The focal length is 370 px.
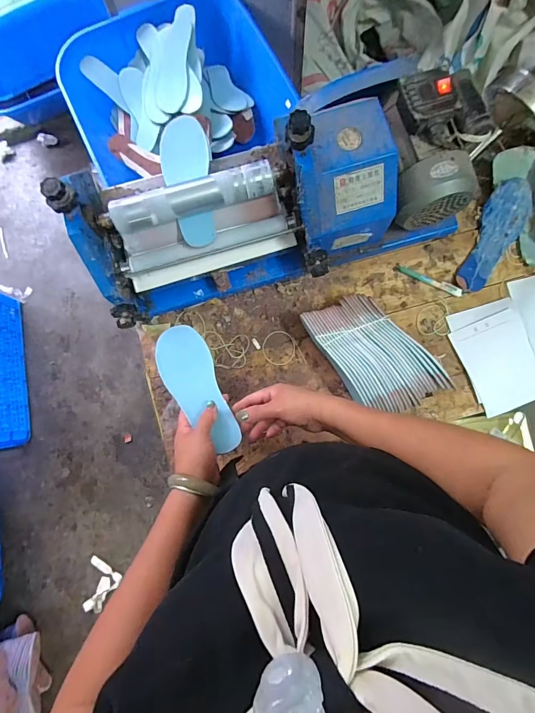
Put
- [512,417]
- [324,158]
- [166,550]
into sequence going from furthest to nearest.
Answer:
[512,417] > [324,158] > [166,550]

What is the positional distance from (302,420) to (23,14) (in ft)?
5.508

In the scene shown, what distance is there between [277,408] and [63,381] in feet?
4.043

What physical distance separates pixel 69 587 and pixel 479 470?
1464 millimetres

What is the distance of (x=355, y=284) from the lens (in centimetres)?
74.8

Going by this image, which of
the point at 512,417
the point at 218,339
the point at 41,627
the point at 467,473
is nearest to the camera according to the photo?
the point at 467,473

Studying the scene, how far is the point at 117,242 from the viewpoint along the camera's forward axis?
64.8 cm

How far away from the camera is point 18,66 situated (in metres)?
1.343

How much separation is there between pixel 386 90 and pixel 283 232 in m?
0.292

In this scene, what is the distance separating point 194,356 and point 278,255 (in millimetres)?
255

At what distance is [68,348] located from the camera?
1.461 meters

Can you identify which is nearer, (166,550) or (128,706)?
(128,706)

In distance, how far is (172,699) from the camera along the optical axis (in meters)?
0.170

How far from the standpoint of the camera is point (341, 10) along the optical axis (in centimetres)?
119.4

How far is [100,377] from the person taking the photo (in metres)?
1.431

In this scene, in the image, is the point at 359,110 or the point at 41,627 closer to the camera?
the point at 359,110

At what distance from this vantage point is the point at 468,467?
0.366 metres

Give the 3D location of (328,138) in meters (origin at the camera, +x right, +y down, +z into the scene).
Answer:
(0.092, -0.329, 0.560)

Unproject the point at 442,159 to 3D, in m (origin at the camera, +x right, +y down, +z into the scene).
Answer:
(0.279, -0.314, 0.593)

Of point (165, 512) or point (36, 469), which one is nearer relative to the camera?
point (165, 512)

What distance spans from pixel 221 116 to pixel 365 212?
2.154 ft

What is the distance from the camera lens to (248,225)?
25.66 inches

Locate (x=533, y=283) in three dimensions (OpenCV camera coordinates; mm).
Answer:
(518, -142, 722)
